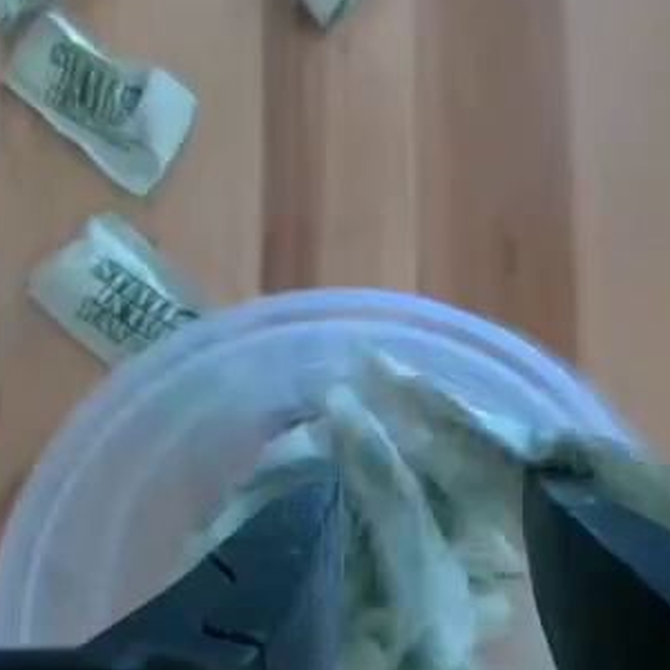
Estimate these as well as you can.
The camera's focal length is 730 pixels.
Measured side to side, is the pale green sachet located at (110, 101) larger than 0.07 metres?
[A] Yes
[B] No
B
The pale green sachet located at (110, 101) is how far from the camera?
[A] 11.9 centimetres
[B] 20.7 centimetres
B
